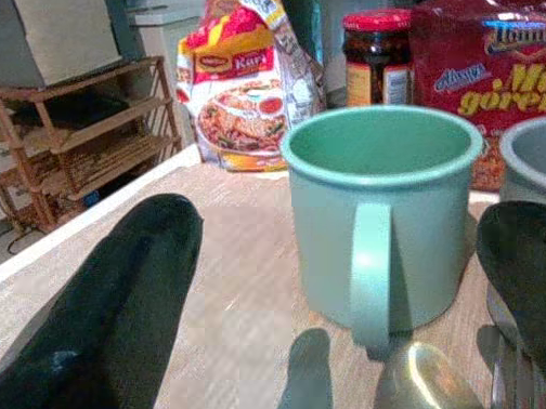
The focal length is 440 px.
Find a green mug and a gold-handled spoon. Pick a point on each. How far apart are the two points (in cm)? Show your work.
Green mug: at (406, 242), depth ≈ 16.0 cm
Gold-handled spoon: at (428, 408), depth ≈ 14.5 cm
Difference across the image ≈ 5.3 cm
Depth difference = 16.0 - 14.5 = 1.5 cm
Distance = √(difference across the image² + depth difference²) = √(5.3² + 1.5²) = 5.5 cm
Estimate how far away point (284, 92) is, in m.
0.322
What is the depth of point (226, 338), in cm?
19.3
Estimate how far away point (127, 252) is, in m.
0.072
